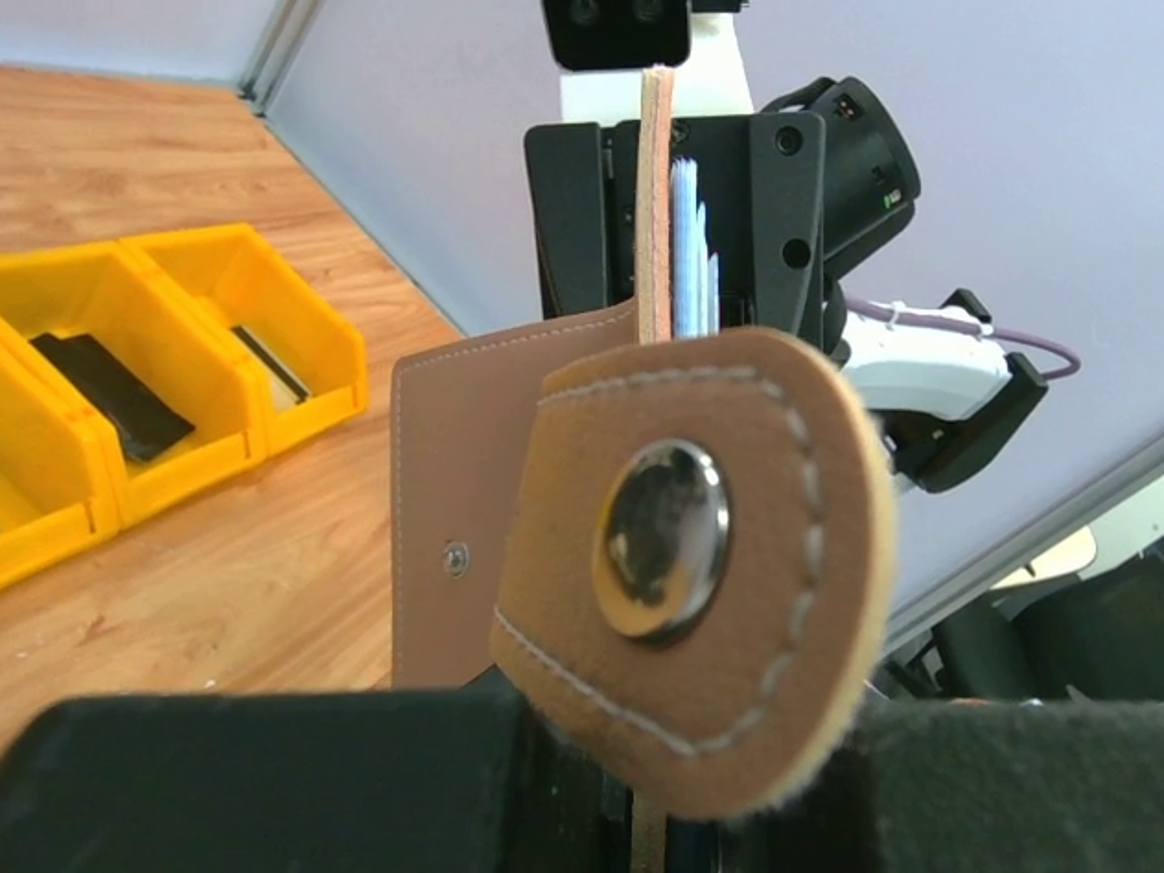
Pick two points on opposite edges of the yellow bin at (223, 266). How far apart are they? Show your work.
Actual span: about 18.4 cm
Opposite edges: (200, 229), (335, 422)
Span in the image = sqrt((335 - 200)^2 + (422 - 229)^2) = 236 px
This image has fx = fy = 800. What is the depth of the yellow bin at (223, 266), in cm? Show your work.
Depth = focal length * actual span / span in the image = 800 * 18.4 / 236 = 62.4 cm
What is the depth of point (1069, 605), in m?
2.667
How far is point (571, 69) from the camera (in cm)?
23.6
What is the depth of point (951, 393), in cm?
56.5
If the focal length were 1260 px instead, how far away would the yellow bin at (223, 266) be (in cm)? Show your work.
Depth = focal length * actual span / span in the image = 1260 * 18.4 / 236 = 98.2 cm
